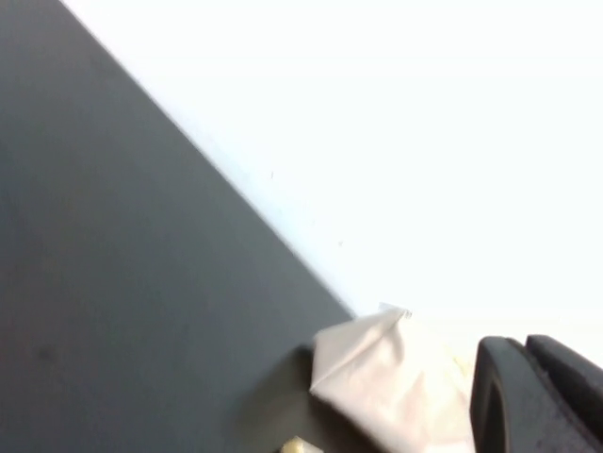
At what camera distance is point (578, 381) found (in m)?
0.09

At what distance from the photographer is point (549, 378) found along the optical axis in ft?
0.30

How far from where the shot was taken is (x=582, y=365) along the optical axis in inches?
3.83

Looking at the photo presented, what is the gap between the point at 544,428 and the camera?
3.09 inches

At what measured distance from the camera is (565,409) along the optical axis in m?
0.08

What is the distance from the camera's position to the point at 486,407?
103 mm

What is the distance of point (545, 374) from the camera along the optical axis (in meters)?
0.09
